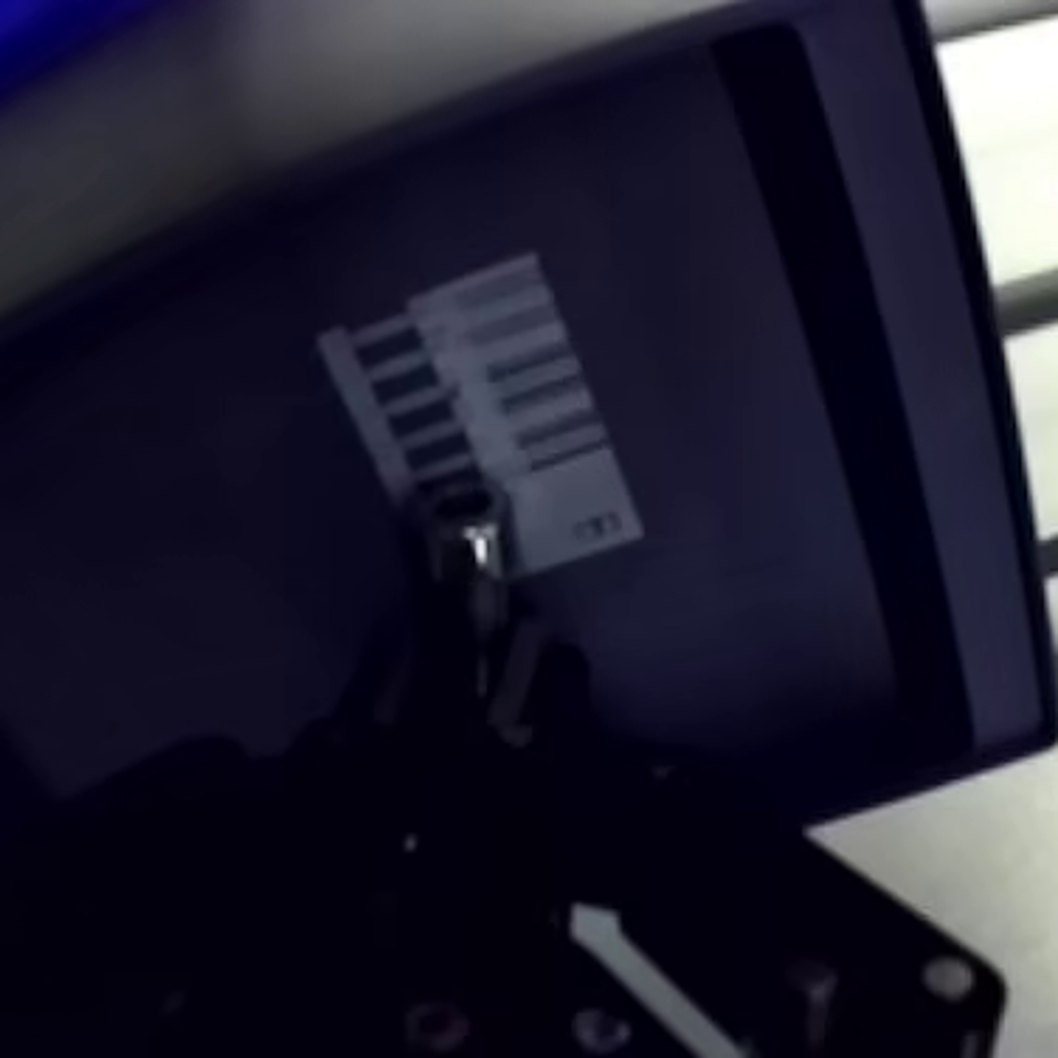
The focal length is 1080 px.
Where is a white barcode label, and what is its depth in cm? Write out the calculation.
Pixel: (462, 386)
Edge pixels: (381, 473), (588, 392)
Size in pixels = sqrt((588 - 381)**2 + (473 - 392)**2) = 222 px
Real size ~ 3.5 cm
Distance = focal length * real size / size in pixels = 1080 * 3.5 / 222 = 17.0 cm
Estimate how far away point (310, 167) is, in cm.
13.2
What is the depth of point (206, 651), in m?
0.180
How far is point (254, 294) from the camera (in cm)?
14.9
